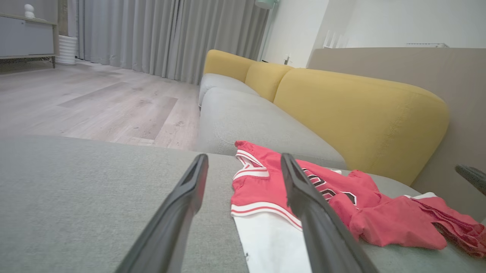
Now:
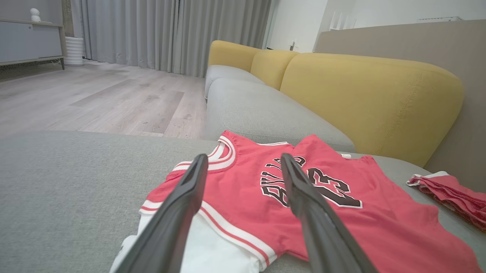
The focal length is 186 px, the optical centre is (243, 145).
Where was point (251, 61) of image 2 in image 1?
[246, 72]
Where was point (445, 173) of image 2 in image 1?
[433, 195]
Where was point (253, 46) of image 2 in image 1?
[249, 57]
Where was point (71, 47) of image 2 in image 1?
[64, 46]
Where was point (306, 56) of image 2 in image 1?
[300, 71]
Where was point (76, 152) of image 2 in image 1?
[62, 161]
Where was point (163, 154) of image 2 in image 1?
[155, 166]
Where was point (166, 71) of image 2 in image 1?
[161, 76]
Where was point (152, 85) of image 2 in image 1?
[145, 89]
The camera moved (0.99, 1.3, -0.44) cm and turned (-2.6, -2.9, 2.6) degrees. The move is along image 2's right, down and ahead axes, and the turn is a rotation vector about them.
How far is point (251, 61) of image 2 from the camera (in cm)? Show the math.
Match in image 1: (246, 72)
Lens distortion: small
Without the rotation = (246, 72) rotated by (2.6, 2.9, -2.6) degrees = (252, 62)
Parallax in x = 252 − 251 = 1 px, too small to triangulate
Depth by eye ≈ 262.6 cm
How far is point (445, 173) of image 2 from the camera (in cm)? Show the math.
Match in image 1: (433, 195)
Lens distortion: too large to triangulate
Depth by eye ≈ 41.3 cm
